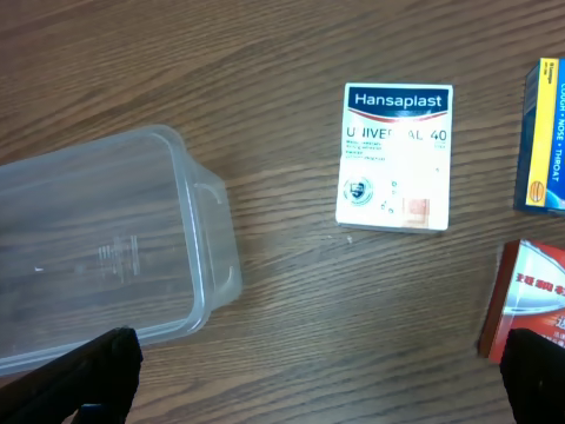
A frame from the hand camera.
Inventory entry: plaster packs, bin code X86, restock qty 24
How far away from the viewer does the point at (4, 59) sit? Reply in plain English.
The point at (4, 59) is at a depth of 41.4 centimetres.
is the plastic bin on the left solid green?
no, it's clear
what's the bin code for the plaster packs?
X86
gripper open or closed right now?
open
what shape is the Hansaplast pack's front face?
rectangular
